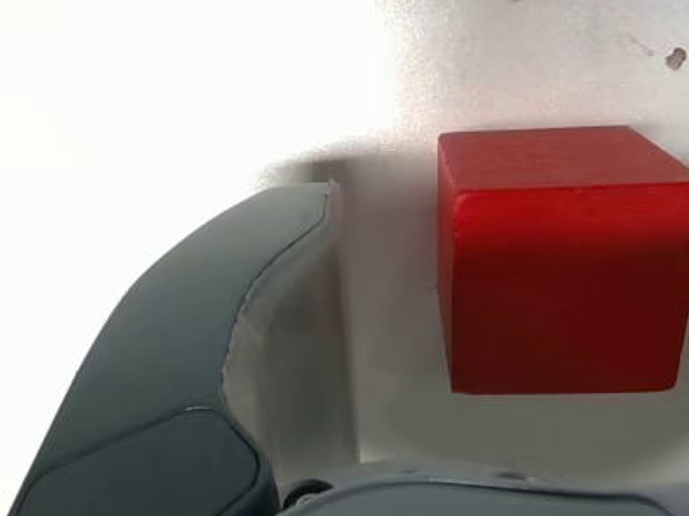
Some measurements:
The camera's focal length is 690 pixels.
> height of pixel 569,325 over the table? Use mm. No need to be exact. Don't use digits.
thirty-eight millimetres
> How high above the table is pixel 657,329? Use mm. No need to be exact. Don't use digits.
thirty-eight millimetres
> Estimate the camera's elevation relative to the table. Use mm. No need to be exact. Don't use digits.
one hundred forty-six millimetres
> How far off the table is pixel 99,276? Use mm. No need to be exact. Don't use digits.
zero millimetres
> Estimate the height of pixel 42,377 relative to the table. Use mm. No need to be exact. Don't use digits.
zero millimetres
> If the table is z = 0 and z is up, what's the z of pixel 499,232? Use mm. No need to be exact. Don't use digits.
thirty-eight millimetres
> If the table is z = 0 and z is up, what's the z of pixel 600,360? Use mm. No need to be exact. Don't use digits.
thirty-eight millimetres
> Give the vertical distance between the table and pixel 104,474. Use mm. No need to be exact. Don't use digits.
ninety-two millimetres
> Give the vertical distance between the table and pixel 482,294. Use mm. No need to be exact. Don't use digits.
thirty-eight millimetres
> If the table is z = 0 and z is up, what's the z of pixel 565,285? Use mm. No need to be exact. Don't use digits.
thirty-eight millimetres
